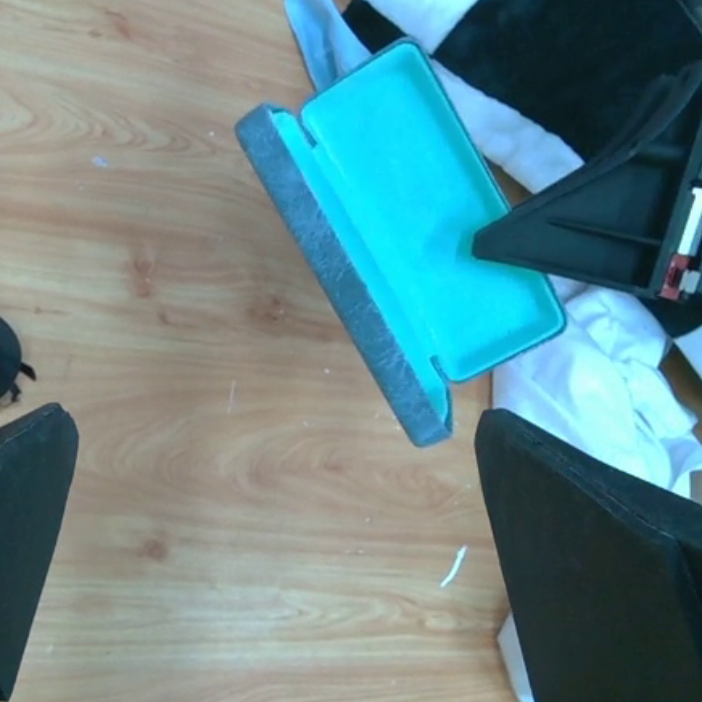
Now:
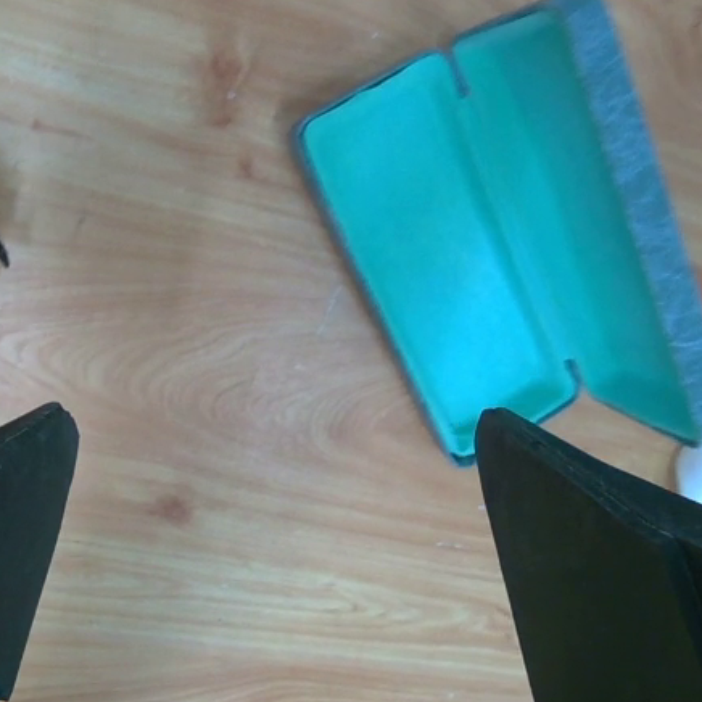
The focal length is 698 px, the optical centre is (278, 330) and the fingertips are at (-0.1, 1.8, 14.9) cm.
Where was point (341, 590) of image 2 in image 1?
[287, 599]
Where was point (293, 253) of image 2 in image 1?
[202, 364]
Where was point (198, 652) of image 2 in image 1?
[192, 669]
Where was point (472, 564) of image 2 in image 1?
[377, 564]
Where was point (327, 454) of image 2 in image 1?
[252, 494]
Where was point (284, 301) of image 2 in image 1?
[202, 394]
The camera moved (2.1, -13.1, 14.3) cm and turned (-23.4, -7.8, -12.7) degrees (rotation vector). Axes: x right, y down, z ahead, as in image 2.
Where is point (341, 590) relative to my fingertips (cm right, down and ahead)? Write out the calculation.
Same point in image 1: (287, 599)
Lens distortion: small
Without the rotation = (287, 599) rotated by (23.4, 7.8, 12.7) degrees = (354, 310)
Parallax in y = 310 - 590 = -280 px
Pixels from centre = 310 - 330 = -20 px
Depth = (focal length · move down - pixels from centre · move ahead) / parallax = (698 · (-13.1) - (-20) · 14.3) / (-280) = (-9143.8 - (-286)) / (-280) = -8857.8 / (-280) = 31.6 cm
Right of the camera = (x - centre x) · depth / focal length = (341 - 278) · 31.6 / 698 = 2.9 cm
Down from the camera = (y - centre y) · depth / focal length = (590 - 330) · 31.6 / 698 = 11.8 cm
From the fingertips = (right, down, depth) - fingertips = (2.9, 11.8, 31.6) - (-0.1, 1.8, 14.9) = (3.0, 10.0, 16.7) cm
Between the fingers? no
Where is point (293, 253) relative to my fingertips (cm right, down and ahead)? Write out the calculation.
Same point in image 1: (202, 364)
Lens distortion: small
Without the rotation = (202, 364) rotated by (23.4, 7.8, 12.7) degrees = (323, 62)
Parallax in y = 62 - 253 = -191 px
Pixels from centre = 62 - 330 = -268 px
Depth = (focal length · move down - pixels from centre · move ahead) / parallax = (698 · (-13.1) - (-268) · 14.3) / (-191) = (-9143.8 - (-3832.4)) / (-191) = -5311.4 / (-191) = 27.8 cm
Right of the camera = (x - centre x) · depth / focal length = (293 - 278) · 27.8 / 698 = 0.6 cm
Down from the camera = (y - centre y) · depth / focal length = (253 - 330) · 27.8 / 698 = -3.1 cm
From the fingertips = (right, down, depth) - fingertips = (0.6, -3.1, 27.8) - (-0.1, 1.8, 14.9) = (0.7, -4.9, 12.9) cm
Between the fingers? no
